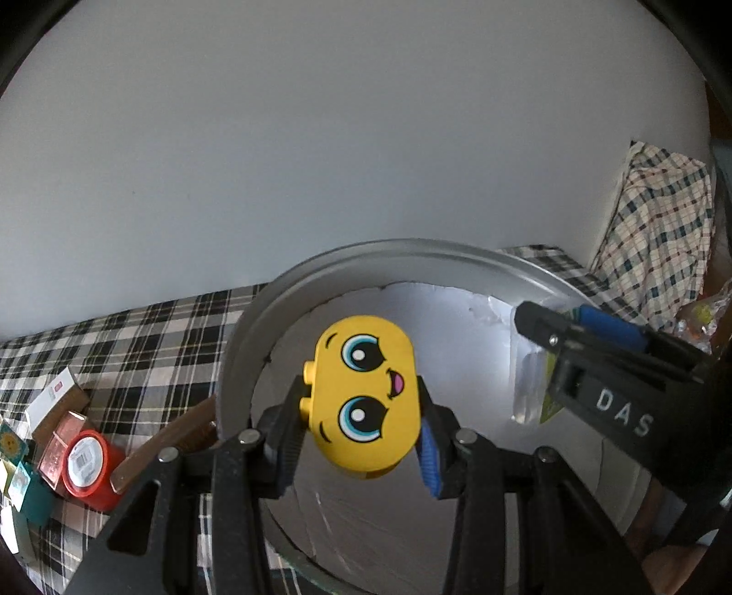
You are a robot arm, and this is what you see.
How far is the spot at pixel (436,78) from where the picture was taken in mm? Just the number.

220

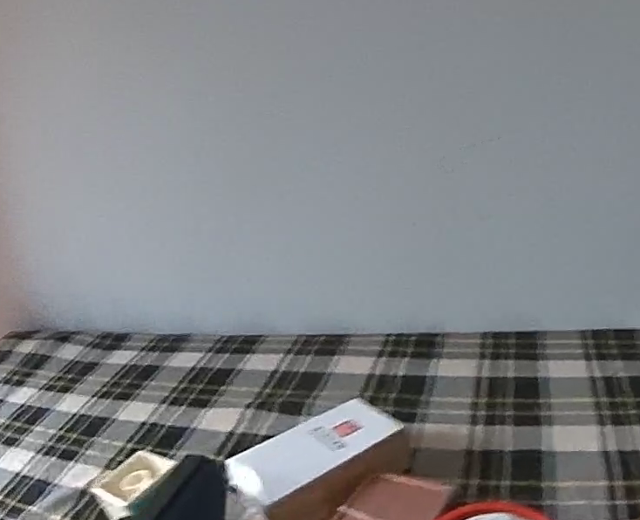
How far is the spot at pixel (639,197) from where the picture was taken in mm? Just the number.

307

